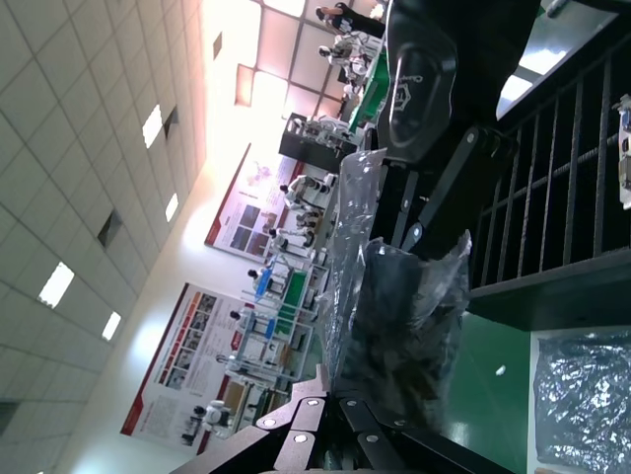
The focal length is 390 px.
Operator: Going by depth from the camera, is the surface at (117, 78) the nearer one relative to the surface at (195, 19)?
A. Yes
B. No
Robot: A.
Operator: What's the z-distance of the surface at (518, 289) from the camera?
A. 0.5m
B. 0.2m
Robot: A.
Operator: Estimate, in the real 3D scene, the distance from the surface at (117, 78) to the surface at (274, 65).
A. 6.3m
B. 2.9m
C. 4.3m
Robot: C.
